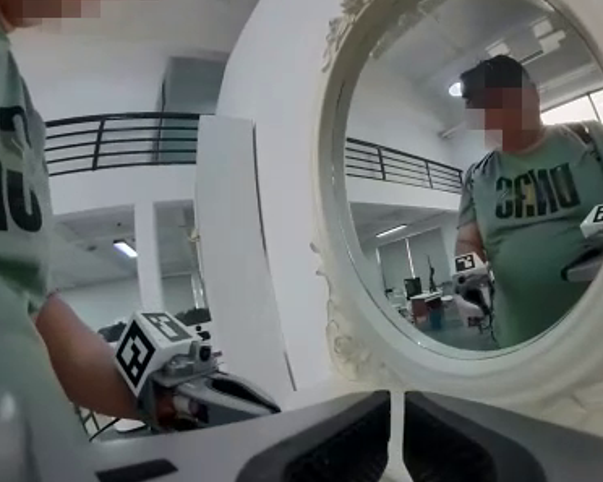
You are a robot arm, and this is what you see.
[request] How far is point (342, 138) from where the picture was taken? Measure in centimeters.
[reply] It's 50.6 cm away.
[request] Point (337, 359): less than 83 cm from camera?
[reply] yes
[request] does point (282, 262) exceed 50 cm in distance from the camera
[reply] yes
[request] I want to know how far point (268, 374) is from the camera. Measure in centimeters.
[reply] The camera is 98.1 cm from point (268, 374).
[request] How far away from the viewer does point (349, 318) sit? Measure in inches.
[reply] Point (349, 318) sits about 17.2 in away.
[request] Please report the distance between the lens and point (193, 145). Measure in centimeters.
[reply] I'd estimate 384.4 cm.
